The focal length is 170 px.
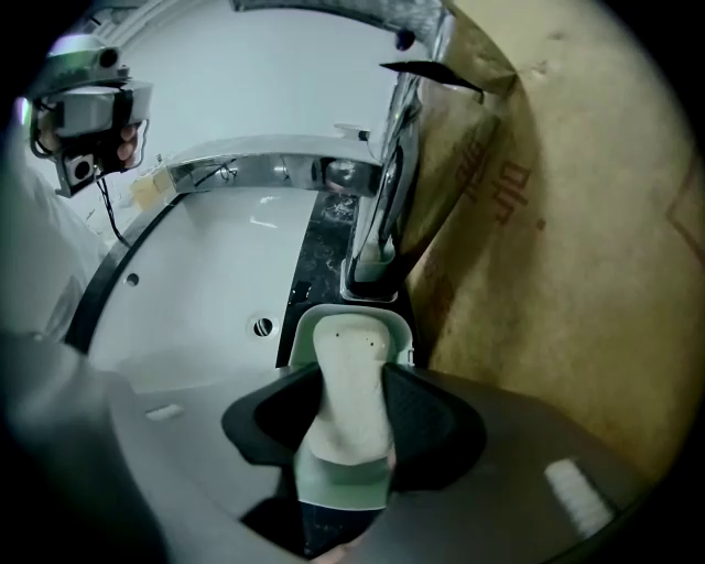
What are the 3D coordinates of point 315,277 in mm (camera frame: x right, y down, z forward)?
(-35, -3, 159)

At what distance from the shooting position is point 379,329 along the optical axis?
0.349 feet

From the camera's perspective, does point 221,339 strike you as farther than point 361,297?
Yes

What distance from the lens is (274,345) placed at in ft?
0.861

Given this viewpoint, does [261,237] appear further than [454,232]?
Yes

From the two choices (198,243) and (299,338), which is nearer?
(299,338)

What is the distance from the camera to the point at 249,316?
0.892 ft

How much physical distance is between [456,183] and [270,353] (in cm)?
31.8

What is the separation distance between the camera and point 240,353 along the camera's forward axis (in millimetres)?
246

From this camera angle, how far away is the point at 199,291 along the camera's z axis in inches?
10.34

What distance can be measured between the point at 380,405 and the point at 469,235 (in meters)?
0.109

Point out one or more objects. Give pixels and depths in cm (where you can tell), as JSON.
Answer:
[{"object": "faucet", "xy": [379, 209], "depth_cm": 8.1}, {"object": "pale green soap dish", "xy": [354, 315]}]

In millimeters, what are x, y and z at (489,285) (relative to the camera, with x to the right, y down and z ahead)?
(60, 2, 61)

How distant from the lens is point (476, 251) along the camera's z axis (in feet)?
0.232

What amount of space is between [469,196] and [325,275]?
0.131 meters

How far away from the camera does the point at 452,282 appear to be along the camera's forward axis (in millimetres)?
93

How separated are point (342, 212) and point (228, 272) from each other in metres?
0.245

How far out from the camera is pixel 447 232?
0.318 ft
